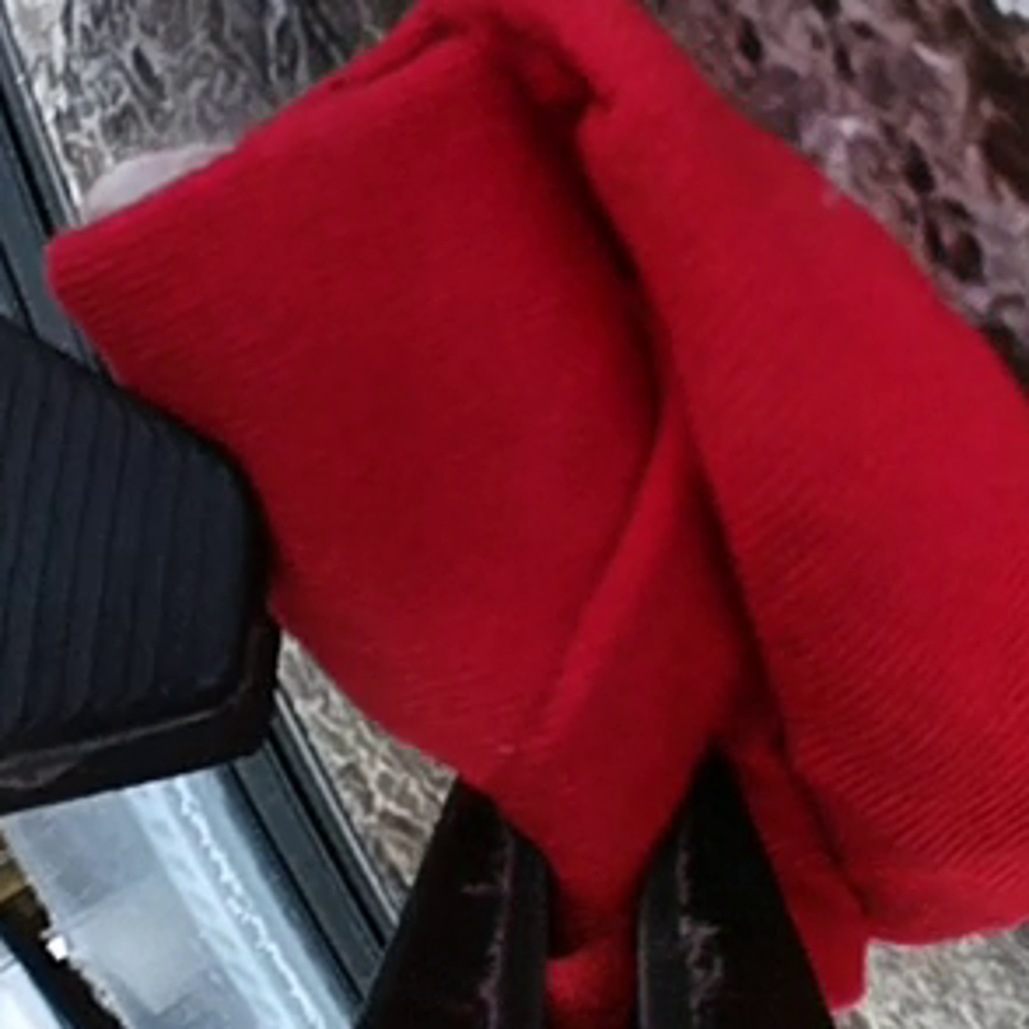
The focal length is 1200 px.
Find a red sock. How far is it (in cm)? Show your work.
Pixel: (642, 474)
Edge pixels: (349, 692), (953, 317)
Apparent size = sqrt((953 - 349)**2 + (692 - 317)**2) = 711 px
True size ~ 4.3 cm
Distance = focal length * true size / apparent size = 1200 * 4.3 / 711 = 7.3 cm
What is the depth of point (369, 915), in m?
0.189
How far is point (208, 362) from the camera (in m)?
0.068
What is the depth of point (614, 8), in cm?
6.6
